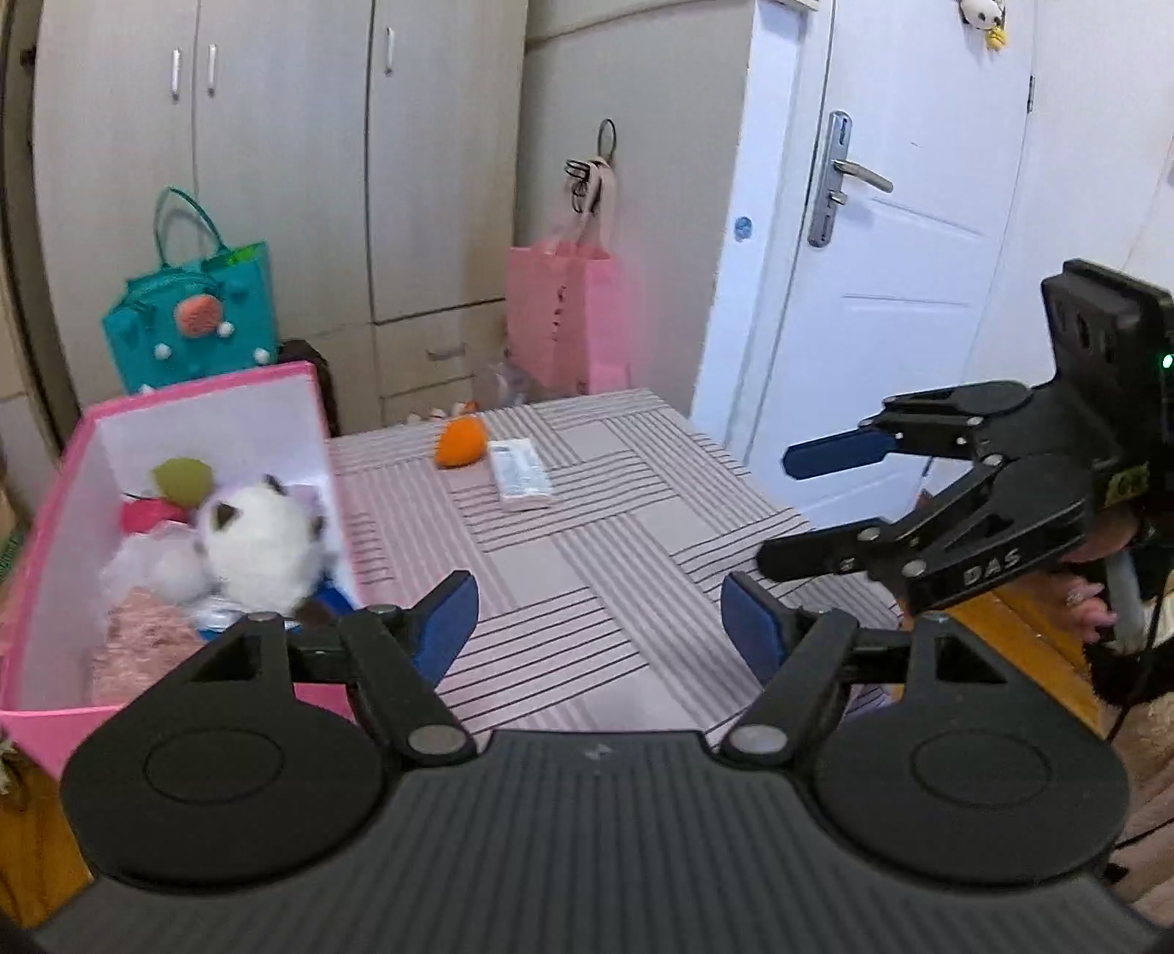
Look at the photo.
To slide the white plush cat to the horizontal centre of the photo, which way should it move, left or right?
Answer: right
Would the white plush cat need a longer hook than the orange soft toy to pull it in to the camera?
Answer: no
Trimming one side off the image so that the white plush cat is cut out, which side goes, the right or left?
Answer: left
